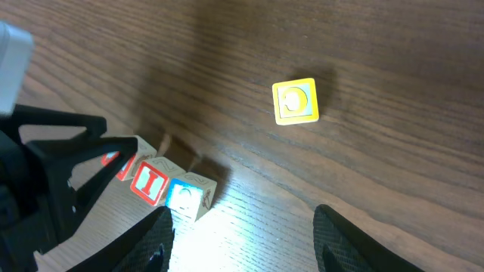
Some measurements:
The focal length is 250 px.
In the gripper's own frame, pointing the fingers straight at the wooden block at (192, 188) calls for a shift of 3.8 centimetres to the left and 4.8 centimetres down.
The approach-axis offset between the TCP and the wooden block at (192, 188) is 8.7 centimetres.
